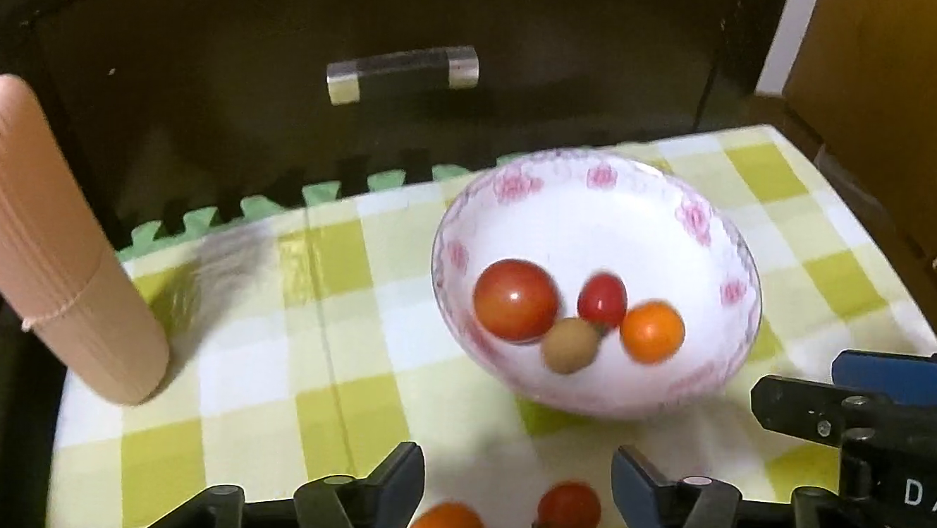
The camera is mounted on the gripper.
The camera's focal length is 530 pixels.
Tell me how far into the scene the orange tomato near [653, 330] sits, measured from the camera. about 25.9 centimetres
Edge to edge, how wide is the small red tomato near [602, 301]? about 2.5 centimetres
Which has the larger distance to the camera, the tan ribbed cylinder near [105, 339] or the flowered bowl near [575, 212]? the flowered bowl
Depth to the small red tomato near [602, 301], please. about 27.1 centimetres
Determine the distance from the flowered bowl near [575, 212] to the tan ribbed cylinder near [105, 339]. about 28.1 centimetres
